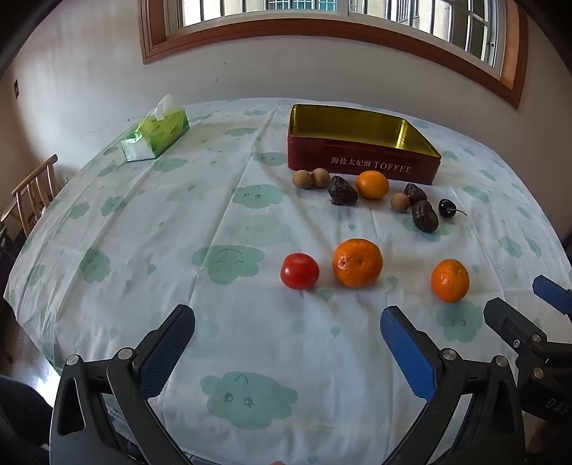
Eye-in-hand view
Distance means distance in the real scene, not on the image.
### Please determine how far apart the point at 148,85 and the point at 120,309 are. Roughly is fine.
957 mm.

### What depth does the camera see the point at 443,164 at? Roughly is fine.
344 mm.

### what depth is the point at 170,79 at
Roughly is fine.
602 mm.

